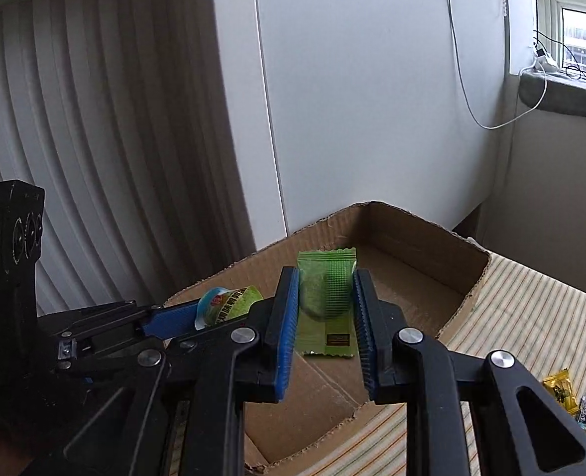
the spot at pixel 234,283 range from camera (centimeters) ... 27.8
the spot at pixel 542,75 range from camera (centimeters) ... 43.6
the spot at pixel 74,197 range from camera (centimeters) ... 28.5
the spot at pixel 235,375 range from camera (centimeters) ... 7.0
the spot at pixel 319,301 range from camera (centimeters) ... 11.2
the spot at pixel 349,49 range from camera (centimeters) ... 25.8
